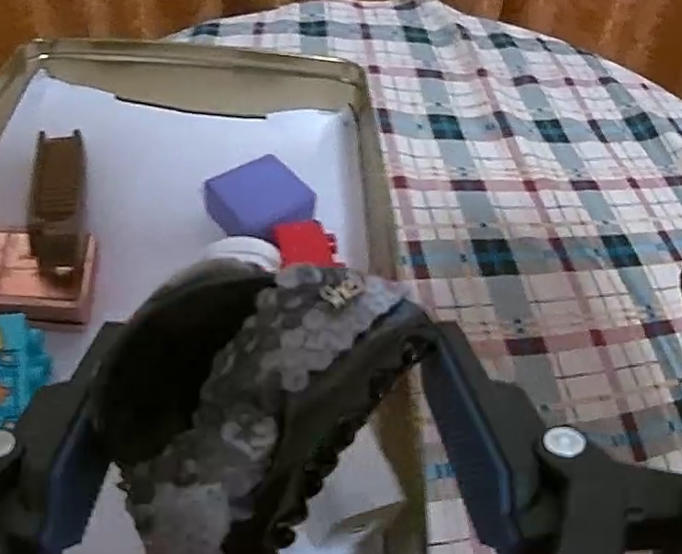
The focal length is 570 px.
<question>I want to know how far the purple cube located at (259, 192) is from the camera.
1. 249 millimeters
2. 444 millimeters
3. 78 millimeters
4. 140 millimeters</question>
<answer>1.</answer>
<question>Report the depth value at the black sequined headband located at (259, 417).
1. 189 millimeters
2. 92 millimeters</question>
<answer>2.</answer>
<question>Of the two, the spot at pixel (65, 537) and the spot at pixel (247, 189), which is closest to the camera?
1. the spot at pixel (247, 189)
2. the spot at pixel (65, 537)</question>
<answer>2.</answer>
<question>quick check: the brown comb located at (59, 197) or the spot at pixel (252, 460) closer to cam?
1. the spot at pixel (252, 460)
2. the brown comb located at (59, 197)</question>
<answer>1.</answer>
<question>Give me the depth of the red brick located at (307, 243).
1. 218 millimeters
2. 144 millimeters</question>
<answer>1.</answer>
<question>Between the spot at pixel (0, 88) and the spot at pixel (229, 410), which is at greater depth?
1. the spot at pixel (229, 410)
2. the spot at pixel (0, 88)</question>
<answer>2.</answer>
